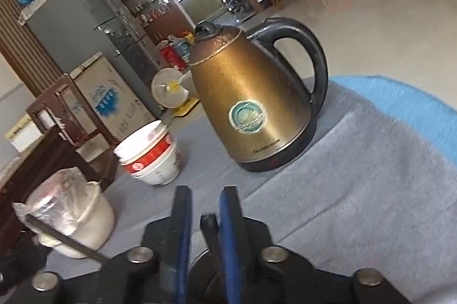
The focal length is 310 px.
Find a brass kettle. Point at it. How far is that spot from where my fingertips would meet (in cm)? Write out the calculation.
Where the fingertips would meet: pixel (203, 198), depth ≈ 12.9 cm
Brass kettle: pixel (261, 110), depth ≈ 42.2 cm
Ahead = object depth - fingertip depth = 42.2 - 12.9 = 29.3 cm
Right of the fingertips ≈ 8.2 cm
Down from the fingertips ≈ -3.9 cm
Total distance = √(ahead² + right² + down²) = √(29.3² + 8.2² + (-3.9)²) = 30.7 cm
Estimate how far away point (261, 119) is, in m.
0.425
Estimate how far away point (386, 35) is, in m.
1.722
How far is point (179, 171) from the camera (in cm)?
63.2
